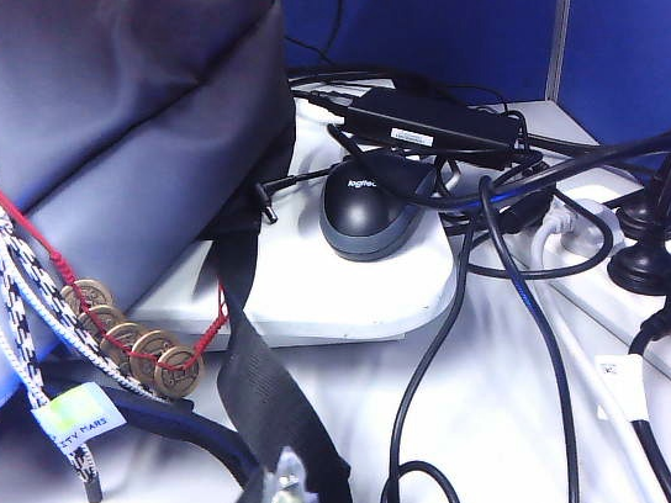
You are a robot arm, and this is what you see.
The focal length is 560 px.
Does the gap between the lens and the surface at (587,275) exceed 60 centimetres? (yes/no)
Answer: No
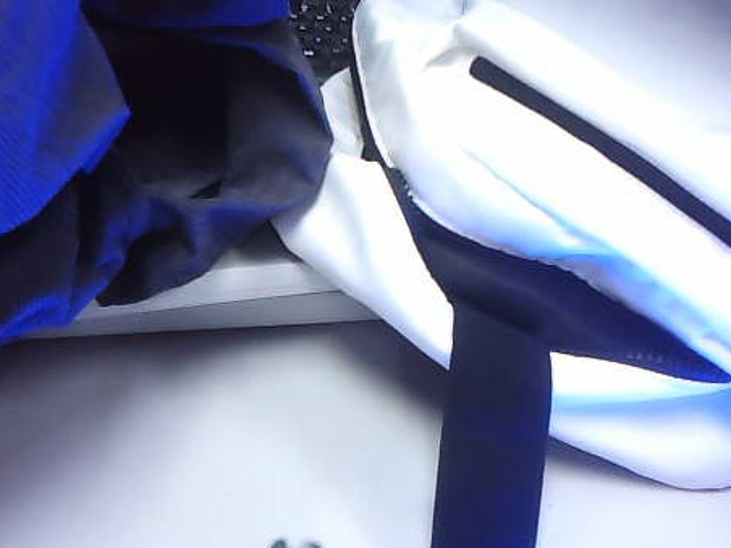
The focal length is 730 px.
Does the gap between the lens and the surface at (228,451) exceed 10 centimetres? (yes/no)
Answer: Yes
